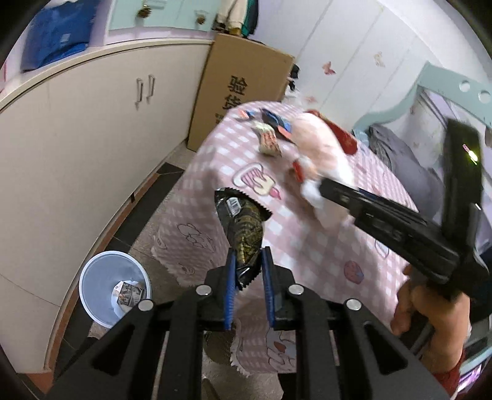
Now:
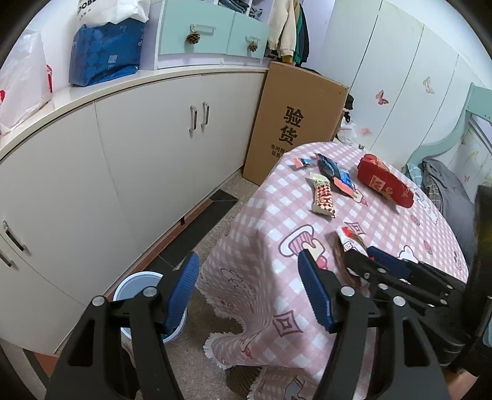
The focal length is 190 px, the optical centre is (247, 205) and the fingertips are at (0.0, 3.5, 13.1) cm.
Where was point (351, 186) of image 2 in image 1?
[295, 134]
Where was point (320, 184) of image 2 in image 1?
[265, 131]
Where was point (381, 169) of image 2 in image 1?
[323, 120]
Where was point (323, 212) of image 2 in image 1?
[270, 152]
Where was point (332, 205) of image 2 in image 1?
[278, 147]
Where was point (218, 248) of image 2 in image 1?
[172, 204]
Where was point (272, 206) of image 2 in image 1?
[222, 148]
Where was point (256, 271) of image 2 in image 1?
[212, 217]
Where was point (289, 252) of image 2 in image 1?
[242, 184]
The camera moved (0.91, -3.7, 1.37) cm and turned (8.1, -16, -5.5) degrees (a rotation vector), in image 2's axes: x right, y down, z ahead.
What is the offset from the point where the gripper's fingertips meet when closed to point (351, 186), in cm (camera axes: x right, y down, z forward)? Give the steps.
Match in image 1: (295, 134)
Lens distortion: too large to triangulate
Depth by eye ≈ 26.1 cm
Right of the camera ≈ 16.0 cm
Down from the camera ≈ -2.9 cm
From the fingertips = (right, down, depth) - fingertips = (16.0, -2.9, 26.1) - (0.0, 3.5, 13.1) = (16.0, -6.4, 13.0) cm
Between the fingers? no
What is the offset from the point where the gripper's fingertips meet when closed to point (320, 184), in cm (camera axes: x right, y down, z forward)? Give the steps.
Match in image 1: (265, 131)
Lens distortion: too large to triangulate
Depth by eye ≈ 24.5 cm
Right of the camera ≈ 10.1 cm
Down from the camera ≈ -2.9 cm
From the fingertips = (right, down, depth) - fingertips = (10.1, -2.9, 24.5) - (0.0, 3.5, 13.1) = (10.1, -6.4, 11.4) cm
Between the fingers? no
